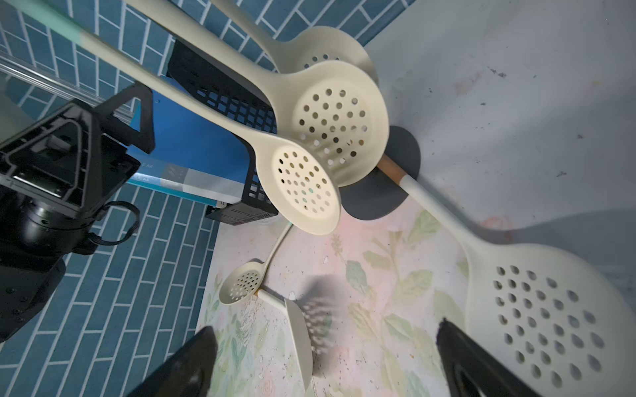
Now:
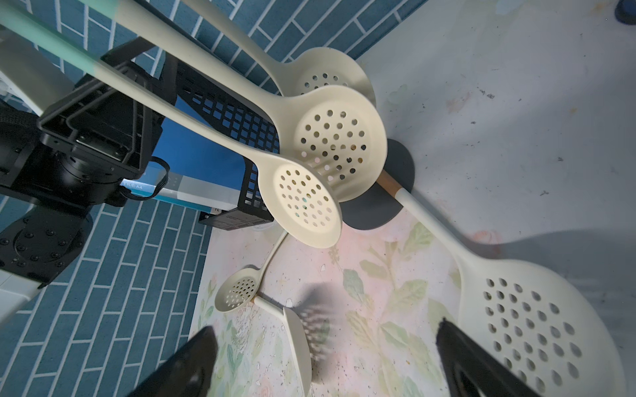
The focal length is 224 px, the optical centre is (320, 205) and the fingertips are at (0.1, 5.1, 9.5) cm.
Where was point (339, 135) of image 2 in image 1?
[338, 116]
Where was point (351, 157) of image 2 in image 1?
[352, 139]
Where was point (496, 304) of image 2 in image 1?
[507, 294]
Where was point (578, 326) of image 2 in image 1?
[601, 314]
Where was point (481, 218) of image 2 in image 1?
[491, 204]
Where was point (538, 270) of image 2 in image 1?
[555, 255]
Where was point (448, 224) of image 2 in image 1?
[456, 211]
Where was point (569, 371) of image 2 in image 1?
[590, 364]
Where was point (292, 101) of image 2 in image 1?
[289, 78]
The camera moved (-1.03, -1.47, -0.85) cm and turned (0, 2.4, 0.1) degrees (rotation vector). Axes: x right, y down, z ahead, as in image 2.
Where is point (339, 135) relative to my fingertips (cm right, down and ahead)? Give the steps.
Same point in image 1: (338, 116)
Lens distortion: small
With the camera's turn undone = (338, 116) rotated by (0, -2.4, -0.1) degrees = (328, 116)
Disparity in y = 116 − 135 = -19 px
Pixels from centre = 116 − 205 = -89 px
Depth = (focal length × move down − pixels from centre × move ahead) / disparity = (224 × (-1.47) − (-89) × (-0.85)) / (-19) = (-329.28 − 75.65) / (-19) = -404.93 / (-19) = 21.3 cm
Right of the camera ≈ 1.8 cm
Down from the camera ≈ -6.2 cm
From the fingertips = (right, down, depth) − fingertips = (1.8, -6.2, 21.3) − (0.1, 5.1, 9.5) = (1.7, -11.3, 11.8) cm
Between the fingers? no
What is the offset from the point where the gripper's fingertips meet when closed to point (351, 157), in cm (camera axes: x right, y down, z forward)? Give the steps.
Same point in image 1: (352, 139)
Lens distortion: small, but non-square pixels can throw off triangulation
Depth by eye ≈ 22.3 cm
Right of the camera ≈ 3.1 cm
Down from the camera ≈ -4.5 cm
From the fingertips = (right, down, depth) − fingertips = (3.1, -4.5, 22.3) − (0.1, 5.1, 9.5) = (3.0, -9.6, 12.8) cm
Between the fingers? no
